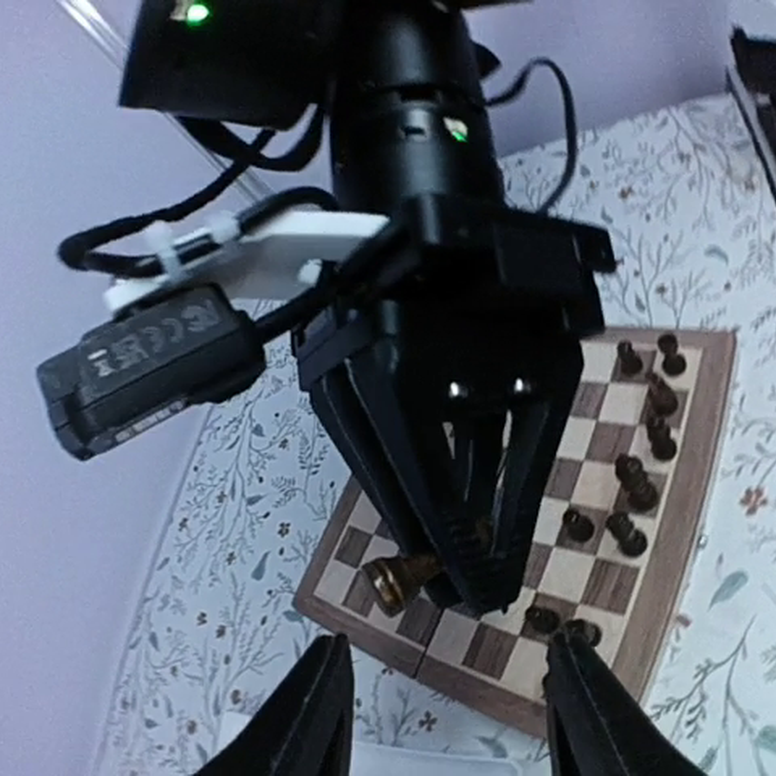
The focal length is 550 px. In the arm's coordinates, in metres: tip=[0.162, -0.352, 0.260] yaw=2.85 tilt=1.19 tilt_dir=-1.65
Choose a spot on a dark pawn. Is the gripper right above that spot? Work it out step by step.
Dark pawn: pixel (673, 362)
Spot straight below the gripper: (660, 712)
Error right in the image: about 0.056 m
Error up in the image: about 0.214 m
Image right, in the arm's axes = (cos(yaw), sin(yaw)) = (cos(2.85), sin(2.85)) = (-0.958, 0.287)
Image up, in the arm's axes = (-sin(yaw), cos(yaw)) = (-0.287, -0.958)
Move = error right * image right + error up * image up = 0.056 * (-0.958, 0.287) + 0.214 * (-0.287, -0.958) = (-0.115, -0.189) m
New position = tip + move = (0.162, -0.352) + (-0.115, -0.189) = (0.047, -0.541) m
Distance to move = sqrt((-0.115)^2 + (-0.189)^2) = 0.221 m
Lined up (within 0.02 m)? 0.221 >= 0.02, so no
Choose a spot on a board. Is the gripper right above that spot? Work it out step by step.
Board: pixel (487, 662)
Spot straight below the gripper: (660, 712)
Error right in the image: about -0.099 m
Error up in the image: about 0.044 m
Image right, in the arm's axes = (cos(yaw), sin(yaw)) = (cos(2.85), sin(2.85)) = (-0.958, 0.287)
Image up, in the arm's axes = (-sin(yaw), cos(yaw)) = (-0.287, -0.958)
Move = error right * image right + error up * image up = -0.099 * (-0.958, 0.287) + 0.044 * (-0.287, -0.958) = (0.082, -0.071) m
New position = tip + move = (0.162, -0.352) + (0.082, -0.071) = (0.244, -0.423) m
Distance to move = sqrt(0.082^2 + (-0.071)^2) = 0.108 m
Lined up (within 0.02 m)? 0.108 >= 0.02, so no
